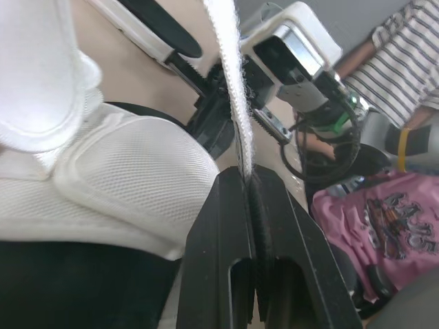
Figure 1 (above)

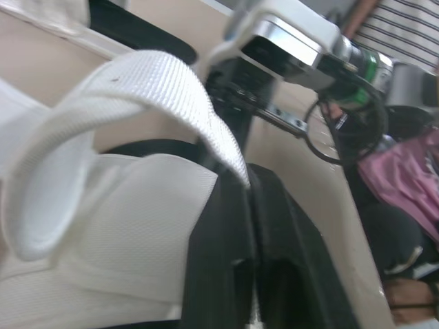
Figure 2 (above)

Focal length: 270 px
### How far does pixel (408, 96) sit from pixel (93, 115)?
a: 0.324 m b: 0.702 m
a: 0.324 m

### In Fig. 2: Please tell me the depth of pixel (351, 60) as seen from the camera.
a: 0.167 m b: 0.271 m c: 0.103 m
b: 0.271 m

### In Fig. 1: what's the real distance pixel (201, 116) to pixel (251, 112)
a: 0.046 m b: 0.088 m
a: 0.046 m

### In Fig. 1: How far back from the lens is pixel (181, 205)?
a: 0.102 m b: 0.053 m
a: 0.102 m

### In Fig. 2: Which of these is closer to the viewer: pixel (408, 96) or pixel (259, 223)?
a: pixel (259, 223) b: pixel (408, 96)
a: pixel (259, 223)

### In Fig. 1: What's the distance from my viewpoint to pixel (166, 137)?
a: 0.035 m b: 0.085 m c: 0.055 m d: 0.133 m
d: 0.133 m

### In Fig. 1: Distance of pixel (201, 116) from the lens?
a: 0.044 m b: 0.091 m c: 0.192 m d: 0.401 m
c: 0.192 m

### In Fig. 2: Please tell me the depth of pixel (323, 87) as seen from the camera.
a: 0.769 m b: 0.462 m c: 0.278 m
c: 0.278 m

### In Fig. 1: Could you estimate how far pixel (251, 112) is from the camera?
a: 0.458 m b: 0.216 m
b: 0.216 m

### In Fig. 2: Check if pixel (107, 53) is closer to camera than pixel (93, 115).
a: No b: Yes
a: No

